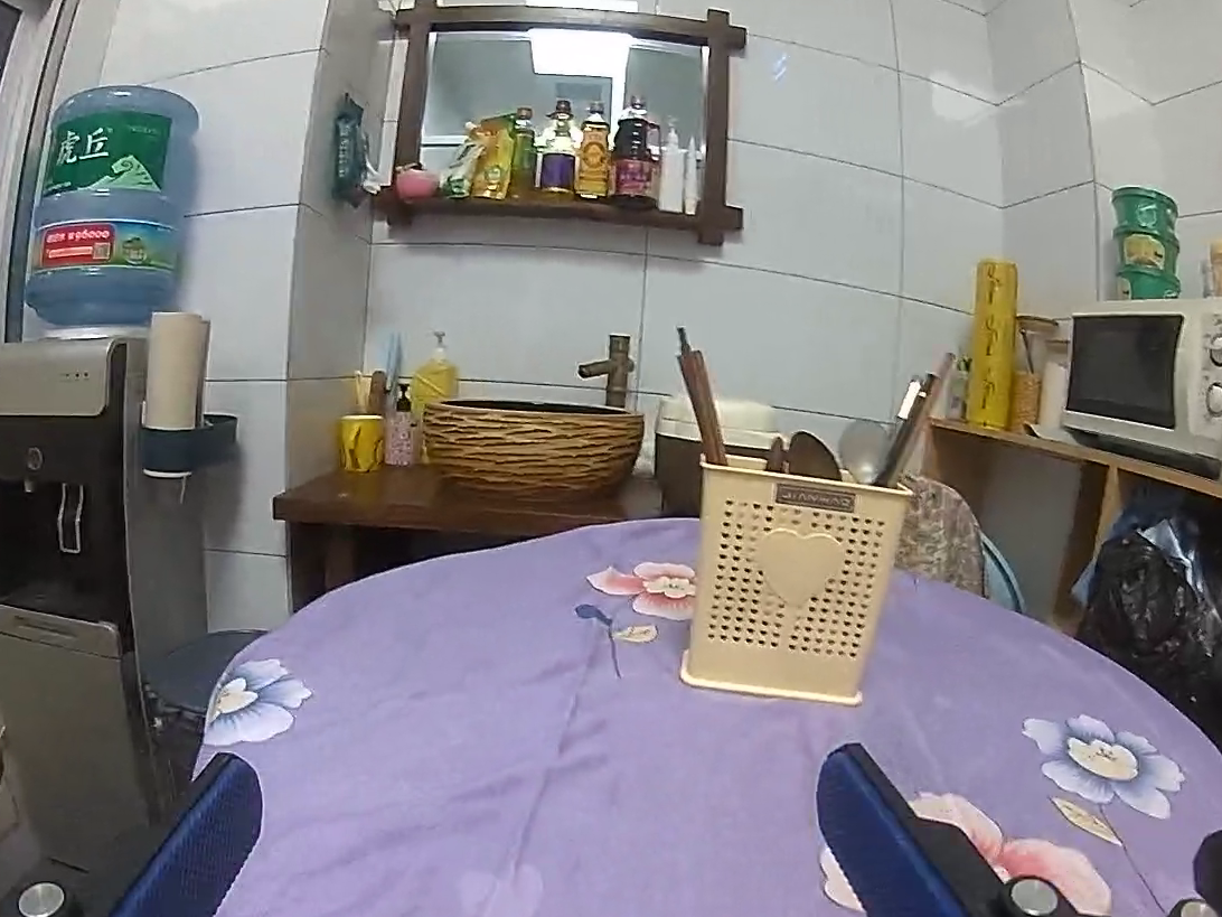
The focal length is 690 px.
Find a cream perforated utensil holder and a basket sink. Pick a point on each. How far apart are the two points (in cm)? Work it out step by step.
Cream perforated utensil holder: at (786, 580), depth ≈ 42.6 cm
Basket sink: at (534, 446), depth ≈ 101.6 cm
Offset in the image plane ≈ 24.7 cm
Depth offset = 101.6 − 42.6 = 59.0 cm
Total distance = √(offset in the image plane² + depth offset²) = √(24.7² + 59.0²) = 64.0 cm
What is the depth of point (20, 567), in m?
0.86
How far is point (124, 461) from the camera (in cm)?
82.4
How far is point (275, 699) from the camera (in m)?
0.40
